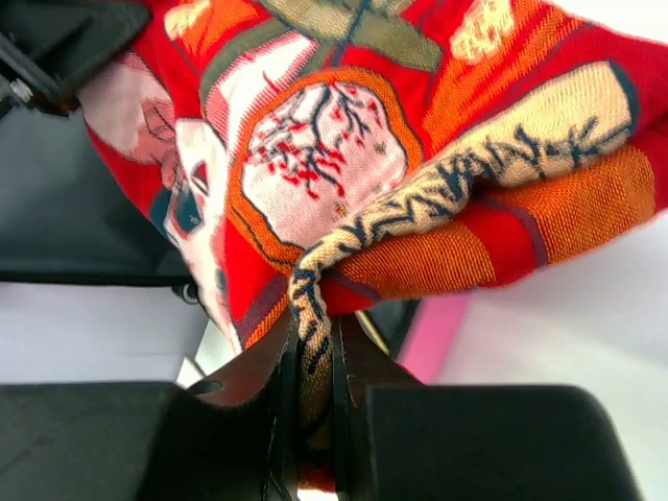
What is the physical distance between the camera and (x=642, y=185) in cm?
10.4

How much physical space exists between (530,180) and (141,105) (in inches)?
9.48

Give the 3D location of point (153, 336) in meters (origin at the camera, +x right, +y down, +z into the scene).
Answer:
(-0.343, 0.156, 0.773)

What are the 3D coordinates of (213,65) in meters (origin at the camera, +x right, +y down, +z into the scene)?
(-0.061, -0.094, 0.205)

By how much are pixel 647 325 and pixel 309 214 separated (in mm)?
290

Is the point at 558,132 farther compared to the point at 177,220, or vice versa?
the point at 177,220

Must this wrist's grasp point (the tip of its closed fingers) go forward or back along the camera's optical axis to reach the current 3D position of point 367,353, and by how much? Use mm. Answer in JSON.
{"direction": "back", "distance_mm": 56}

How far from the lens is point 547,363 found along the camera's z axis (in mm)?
344

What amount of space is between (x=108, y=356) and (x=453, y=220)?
2.597ft

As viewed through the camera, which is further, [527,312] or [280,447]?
[527,312]

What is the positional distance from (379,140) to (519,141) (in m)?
0.060

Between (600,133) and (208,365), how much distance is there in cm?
74.0

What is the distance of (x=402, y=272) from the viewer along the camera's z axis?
11.1 centimetres

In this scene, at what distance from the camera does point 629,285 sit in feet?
1.029

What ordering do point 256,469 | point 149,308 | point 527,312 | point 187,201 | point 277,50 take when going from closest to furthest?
1. point 256,469
2. point 277,50
3. point 187,201
4. point 527,312
5. point 149,308

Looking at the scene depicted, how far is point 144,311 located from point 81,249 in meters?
0.207

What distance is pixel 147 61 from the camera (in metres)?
0.243

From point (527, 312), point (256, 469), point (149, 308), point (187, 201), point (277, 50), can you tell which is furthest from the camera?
point (149, 308)

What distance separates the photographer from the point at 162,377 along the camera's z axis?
81.0 centimetres

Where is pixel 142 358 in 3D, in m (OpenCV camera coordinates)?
(-0.366, 0.199, 0.776)

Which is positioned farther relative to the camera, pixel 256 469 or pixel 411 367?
pixel 411 367

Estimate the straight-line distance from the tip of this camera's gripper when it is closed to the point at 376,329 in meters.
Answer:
0.181

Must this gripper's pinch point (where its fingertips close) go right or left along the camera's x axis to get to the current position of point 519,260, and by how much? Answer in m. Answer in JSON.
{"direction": "right", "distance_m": 0.054}

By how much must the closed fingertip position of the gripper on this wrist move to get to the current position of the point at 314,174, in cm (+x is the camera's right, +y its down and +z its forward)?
(-0.3, -4.9, 0.7)

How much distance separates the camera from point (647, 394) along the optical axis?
0.957ft

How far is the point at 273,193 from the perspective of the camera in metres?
0.157

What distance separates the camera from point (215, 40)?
0.673 feet
